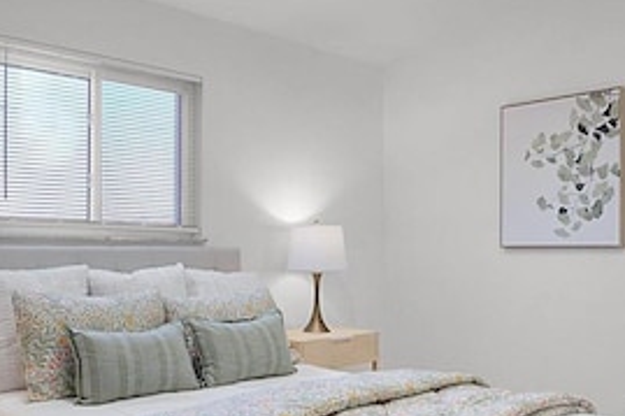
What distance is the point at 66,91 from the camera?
11.7 feet

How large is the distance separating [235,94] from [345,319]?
1662 millimetres

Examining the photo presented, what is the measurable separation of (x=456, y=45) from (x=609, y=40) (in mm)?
961

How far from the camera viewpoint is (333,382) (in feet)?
7.88

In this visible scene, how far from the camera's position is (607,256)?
4.04 metres

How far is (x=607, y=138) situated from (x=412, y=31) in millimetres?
1381

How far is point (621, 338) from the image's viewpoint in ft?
13.0

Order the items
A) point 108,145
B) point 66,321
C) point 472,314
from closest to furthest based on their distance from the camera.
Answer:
point 66,321
point 108,145
point 472,314

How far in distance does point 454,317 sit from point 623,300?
1040 millimetres

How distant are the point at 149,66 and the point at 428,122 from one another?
6.44 ft

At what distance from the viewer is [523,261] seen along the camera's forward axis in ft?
14.3

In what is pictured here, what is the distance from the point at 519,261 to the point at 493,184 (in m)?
0.50

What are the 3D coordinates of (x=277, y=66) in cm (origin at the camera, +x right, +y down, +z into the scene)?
(-23, -86, 450)

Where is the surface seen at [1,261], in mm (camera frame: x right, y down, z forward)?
(-1369, 235, 3023)

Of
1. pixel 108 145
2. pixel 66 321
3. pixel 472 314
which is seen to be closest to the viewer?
pixel 66 321

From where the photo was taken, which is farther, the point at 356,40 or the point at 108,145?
the point at 356,40

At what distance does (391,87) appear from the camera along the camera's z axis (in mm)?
5141

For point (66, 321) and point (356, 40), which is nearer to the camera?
point (66, 321)

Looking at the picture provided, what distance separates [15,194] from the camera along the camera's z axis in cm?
333

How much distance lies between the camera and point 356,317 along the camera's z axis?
16.0 ft

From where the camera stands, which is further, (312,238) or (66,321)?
(312,238)

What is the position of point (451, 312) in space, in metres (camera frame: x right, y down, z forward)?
(0.88, 0.68, 4.67)

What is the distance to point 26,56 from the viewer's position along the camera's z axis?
3412 millimetres
